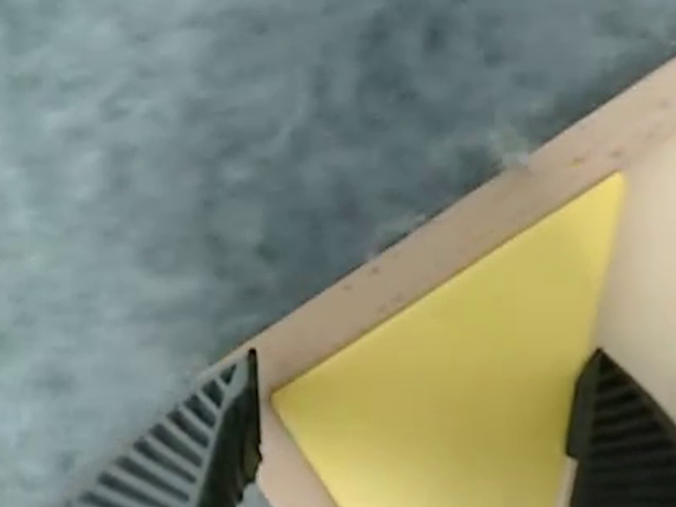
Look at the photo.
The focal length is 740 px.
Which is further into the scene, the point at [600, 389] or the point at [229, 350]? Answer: the point at [229, 350]
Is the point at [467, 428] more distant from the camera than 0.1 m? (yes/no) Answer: yes
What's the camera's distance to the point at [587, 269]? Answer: about 0.141 m
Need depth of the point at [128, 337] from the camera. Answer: about 0.164 m
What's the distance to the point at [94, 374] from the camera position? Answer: about 0.165 m
